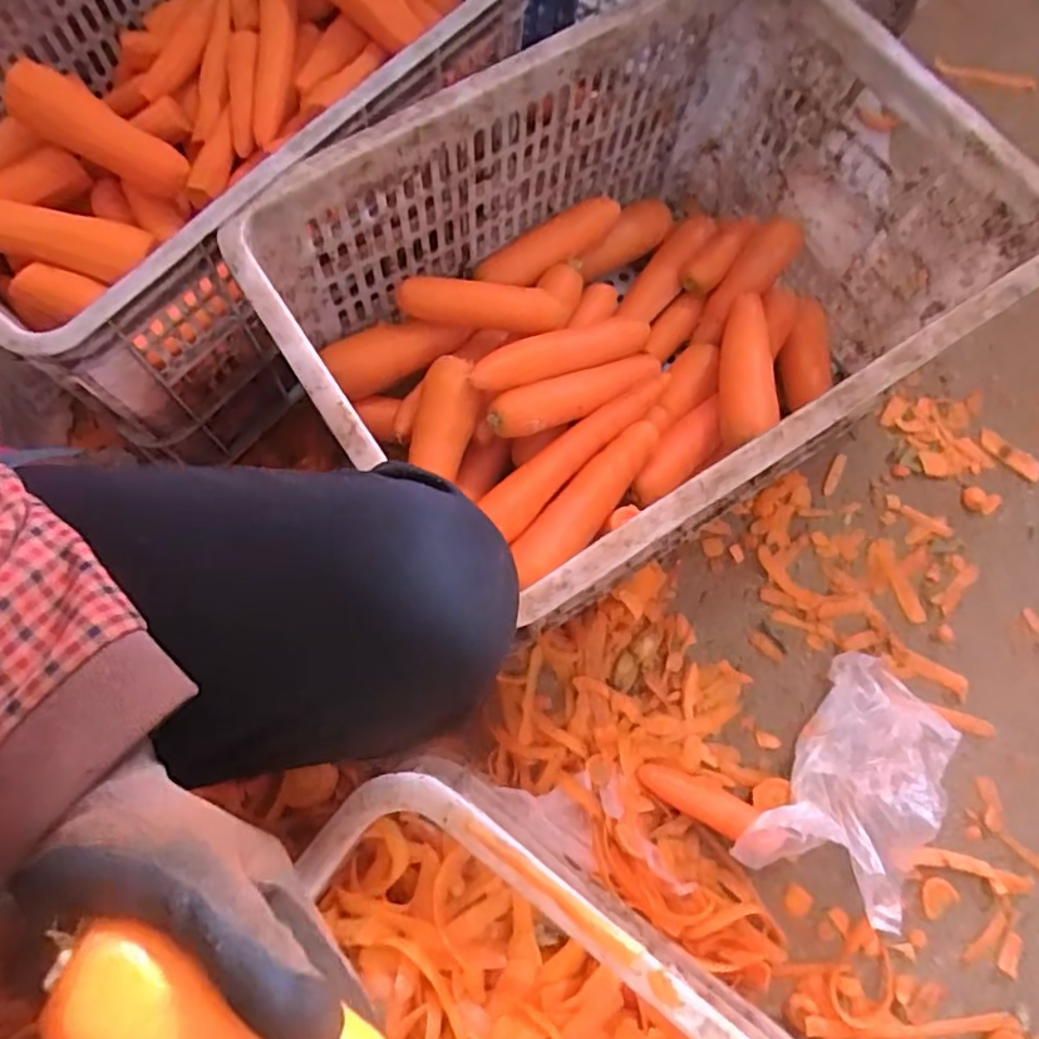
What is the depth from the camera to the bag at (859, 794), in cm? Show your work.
Opposite edges: (867, 654), (759, 869)
True size parallel to the image plane ≈ 21.0 cm
Size in pixels = √((867 - 759)² + (869 - 654)²) = 241 px
Focal length ≈ 700 px
Depth = focal length · true size / size in pixels = 700 · 21.0 / 241 = 61.0 cm
